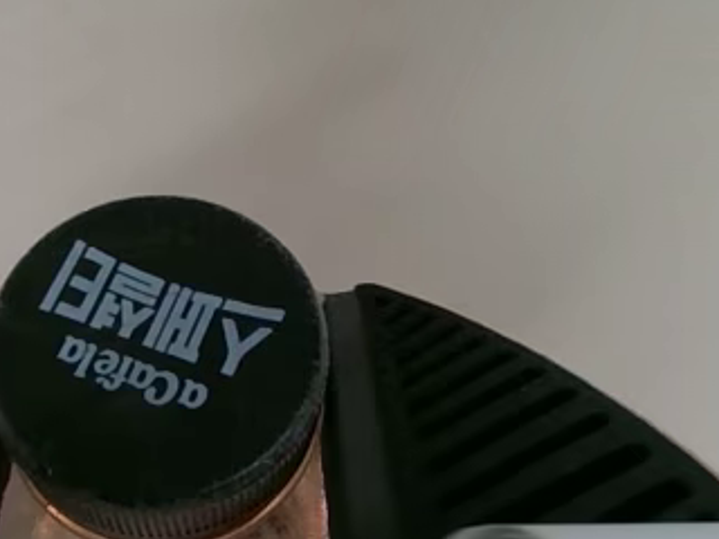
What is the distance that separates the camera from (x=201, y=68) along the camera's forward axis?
324 millimetres

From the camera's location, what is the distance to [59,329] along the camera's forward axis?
10.0cm

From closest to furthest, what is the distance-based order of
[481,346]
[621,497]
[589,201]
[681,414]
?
1. [621,497]
2. [481,346]
3. [681,414]
4. [589,201]

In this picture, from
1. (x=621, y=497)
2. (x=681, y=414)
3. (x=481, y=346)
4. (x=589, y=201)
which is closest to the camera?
(x=621, y=497)

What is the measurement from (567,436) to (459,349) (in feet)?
0.064

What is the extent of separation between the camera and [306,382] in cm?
10.1

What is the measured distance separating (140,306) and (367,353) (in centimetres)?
2.8

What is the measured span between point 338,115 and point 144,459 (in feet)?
0.793

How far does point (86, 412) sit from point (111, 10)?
27.3 cm

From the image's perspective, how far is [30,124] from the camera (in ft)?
0.995

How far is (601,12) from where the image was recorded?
362mm

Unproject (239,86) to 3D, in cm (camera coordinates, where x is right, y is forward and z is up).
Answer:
(-4.5, 32.2, 6.8)

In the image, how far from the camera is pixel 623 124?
337mm

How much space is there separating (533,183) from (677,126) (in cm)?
6.3

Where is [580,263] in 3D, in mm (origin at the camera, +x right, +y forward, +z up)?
(73, 307, 2)

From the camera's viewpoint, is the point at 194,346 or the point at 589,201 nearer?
the point at 194,346

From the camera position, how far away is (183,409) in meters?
0.097

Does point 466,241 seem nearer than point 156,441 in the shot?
No

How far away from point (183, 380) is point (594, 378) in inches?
8.38

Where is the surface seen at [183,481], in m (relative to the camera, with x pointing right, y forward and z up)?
(-0.019, 0.093, -0.023)

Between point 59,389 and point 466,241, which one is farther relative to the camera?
point 466,241

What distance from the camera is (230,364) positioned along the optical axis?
0.101 metres

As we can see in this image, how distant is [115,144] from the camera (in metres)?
0.304
